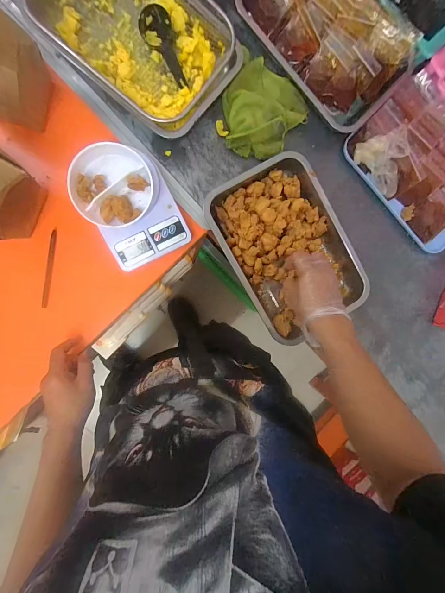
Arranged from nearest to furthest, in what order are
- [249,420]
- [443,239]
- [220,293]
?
[249,420] → [443,239] → [220,293]

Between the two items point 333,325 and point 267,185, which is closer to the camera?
point 333,325

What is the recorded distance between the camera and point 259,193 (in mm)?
514

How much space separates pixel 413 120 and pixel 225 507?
70.2 cm

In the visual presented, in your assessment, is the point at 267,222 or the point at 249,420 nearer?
the point at 249,420

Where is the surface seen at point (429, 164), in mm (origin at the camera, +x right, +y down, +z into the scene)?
(407, -260, 553)

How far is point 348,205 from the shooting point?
558mm

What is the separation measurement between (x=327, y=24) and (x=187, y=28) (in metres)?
0.249

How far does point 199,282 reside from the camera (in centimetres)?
130.8

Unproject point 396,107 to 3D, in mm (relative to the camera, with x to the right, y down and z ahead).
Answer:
(329, -358, 531)

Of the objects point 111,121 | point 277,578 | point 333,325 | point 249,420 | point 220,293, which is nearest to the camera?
point 277,578

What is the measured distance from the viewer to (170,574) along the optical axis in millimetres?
160

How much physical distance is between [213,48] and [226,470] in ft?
2.045

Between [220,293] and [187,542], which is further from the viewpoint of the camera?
[220,293]

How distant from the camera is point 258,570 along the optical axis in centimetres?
15.1

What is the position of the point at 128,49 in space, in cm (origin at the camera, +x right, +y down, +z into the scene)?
(-16.2, -42.7, 48.5)

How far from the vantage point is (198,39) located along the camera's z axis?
1.582 ft

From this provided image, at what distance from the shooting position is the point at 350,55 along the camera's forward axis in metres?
0.515

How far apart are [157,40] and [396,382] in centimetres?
79.7

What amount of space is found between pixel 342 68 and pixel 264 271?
1.312ft

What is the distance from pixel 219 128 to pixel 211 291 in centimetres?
84.9

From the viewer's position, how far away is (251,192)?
1.689 feet

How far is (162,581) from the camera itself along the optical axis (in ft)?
0.518
